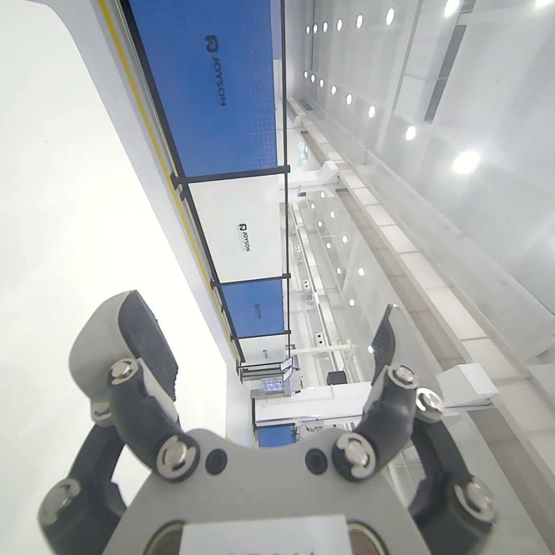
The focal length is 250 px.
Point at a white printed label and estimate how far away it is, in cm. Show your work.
Position in the image: (308, 534)
Opposite edges: (182, 535), (348, 535)
Size in the image = 348 - 182 = 166 px
Real size ≈ 3.3 cm
Depth = focal length * real size / size in the image = 250 * 3.3 / 166 = 5.0 cm
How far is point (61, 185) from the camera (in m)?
0.265
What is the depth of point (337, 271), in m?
5.778
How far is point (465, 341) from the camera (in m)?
2.961
